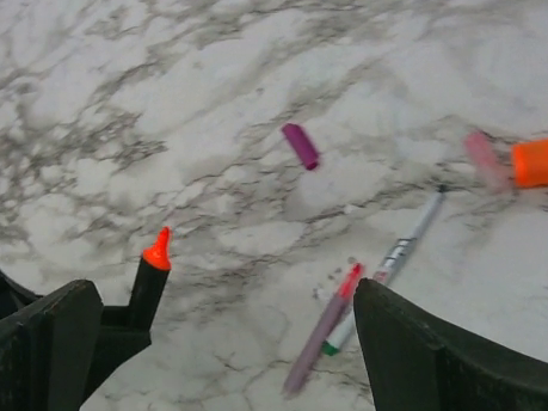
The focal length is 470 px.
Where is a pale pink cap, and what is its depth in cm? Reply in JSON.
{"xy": [484, 160], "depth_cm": 29.6}
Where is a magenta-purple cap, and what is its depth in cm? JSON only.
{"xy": [300, 145], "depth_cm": 35.7}
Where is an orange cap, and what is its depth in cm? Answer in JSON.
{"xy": [546, 161], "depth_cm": 26.6}
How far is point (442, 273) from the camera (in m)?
0.296
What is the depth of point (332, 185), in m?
0.347
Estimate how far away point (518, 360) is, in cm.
8.1
